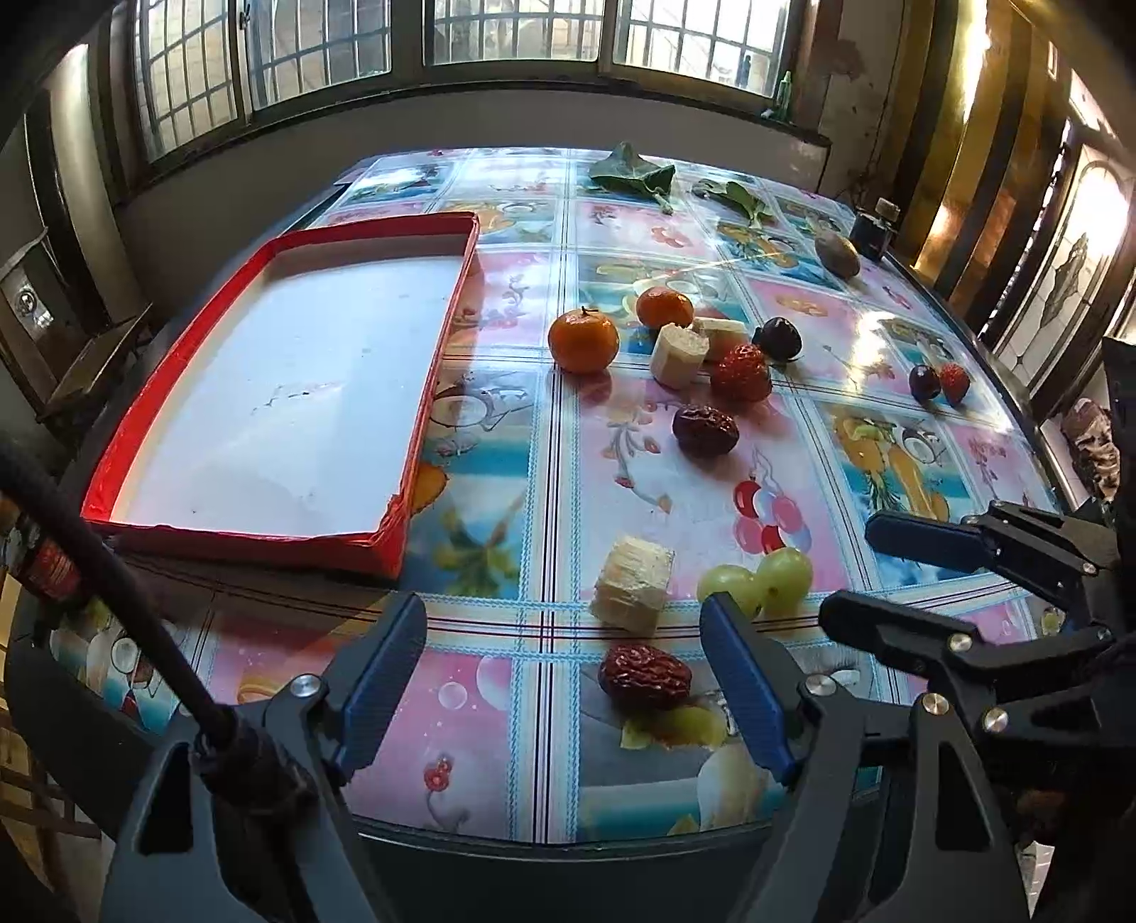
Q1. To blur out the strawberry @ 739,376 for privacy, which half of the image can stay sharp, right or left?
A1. left

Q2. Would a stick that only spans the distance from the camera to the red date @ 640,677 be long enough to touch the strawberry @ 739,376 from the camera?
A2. no

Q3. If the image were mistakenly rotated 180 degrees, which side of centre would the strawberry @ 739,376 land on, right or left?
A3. left

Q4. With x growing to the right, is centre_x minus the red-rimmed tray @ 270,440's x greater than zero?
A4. yes

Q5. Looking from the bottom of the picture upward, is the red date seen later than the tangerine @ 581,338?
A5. no

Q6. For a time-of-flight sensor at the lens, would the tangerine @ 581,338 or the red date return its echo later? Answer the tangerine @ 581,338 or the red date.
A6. the tangerine

